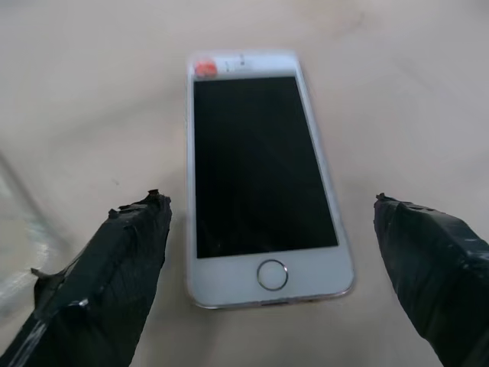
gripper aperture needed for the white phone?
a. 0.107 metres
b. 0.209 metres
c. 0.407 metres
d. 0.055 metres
d
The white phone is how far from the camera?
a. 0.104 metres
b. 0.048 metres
a
